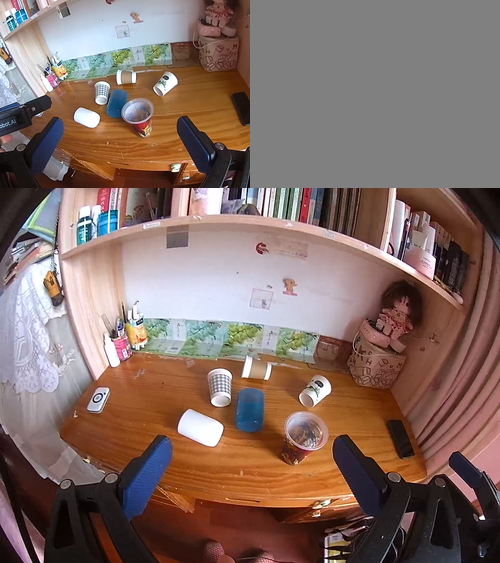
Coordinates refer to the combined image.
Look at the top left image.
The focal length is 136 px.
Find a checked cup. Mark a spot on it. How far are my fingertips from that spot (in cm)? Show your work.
Where the fingertips would meet: at (122, 115), depth ≈ 12.9 cm
Checked cup: at (102, 92), depth ≈ 57.0 cm
Forward = object depth - fingertip depth = 57.0 - 12.9 = 44.1 cm
Right of the fingertips ≈ -8.2 cm
Down from the fingertips ≈ 2.6 cm
Straight-line distance = √(forward² + right² + down²) = √(44.1² + (-8.2)² + 2.6²) = 44.9 cm
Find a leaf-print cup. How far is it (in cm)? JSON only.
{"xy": [165, 83], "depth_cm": 50.5}
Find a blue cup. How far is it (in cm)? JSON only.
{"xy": [117, 103], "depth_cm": 50.0}
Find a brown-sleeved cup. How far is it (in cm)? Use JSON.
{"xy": [125, 77], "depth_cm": 62.5}
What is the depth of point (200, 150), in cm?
7.1
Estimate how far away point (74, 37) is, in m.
0.772
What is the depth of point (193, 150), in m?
0.081
